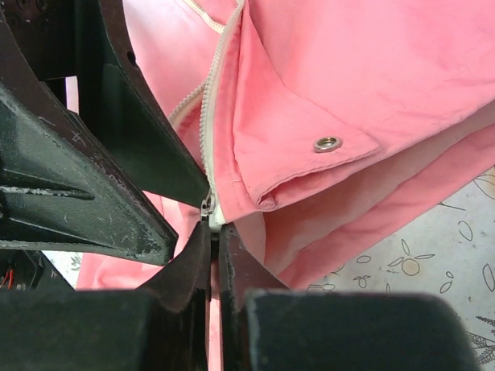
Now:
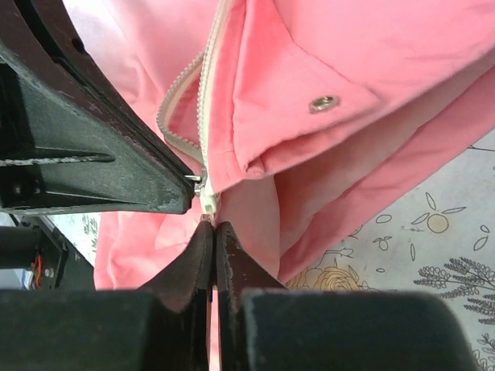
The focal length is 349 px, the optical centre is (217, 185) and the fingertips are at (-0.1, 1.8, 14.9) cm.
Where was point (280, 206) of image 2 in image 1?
[267, 239]
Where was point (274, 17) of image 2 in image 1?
[266, 64]
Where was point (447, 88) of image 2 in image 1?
[426, 150]
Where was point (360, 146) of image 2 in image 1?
[348, 193]
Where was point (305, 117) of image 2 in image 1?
[310, 154]
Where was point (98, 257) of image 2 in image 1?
[82, 276]
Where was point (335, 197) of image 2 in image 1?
[322, 236]
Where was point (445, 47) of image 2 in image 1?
[431, 108]
